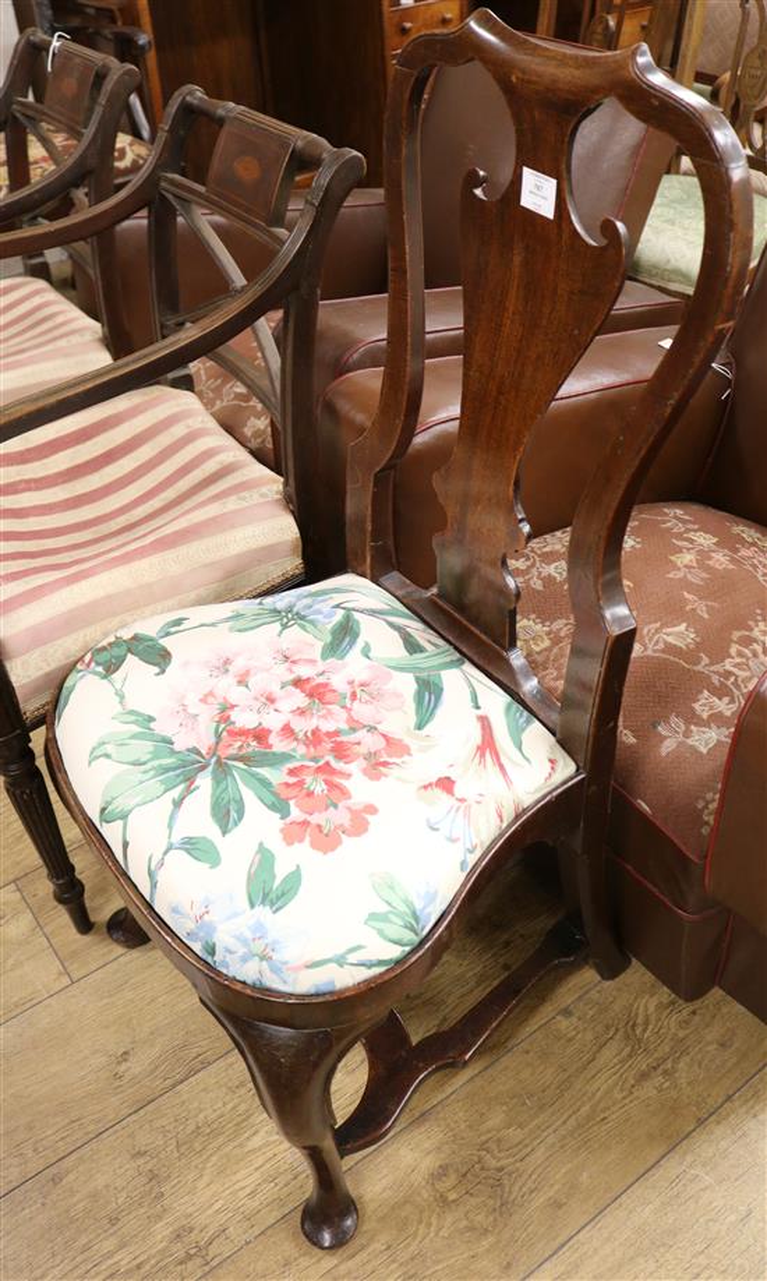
[INFO] breadth of the floral cushion at [300, 776]: 41.8 cm
[INFO] the wooden chair at [392, 680] major axis length: 99.7 cm
[INFO] depth at the wooden chair at [392, 680]: 124.5 cm
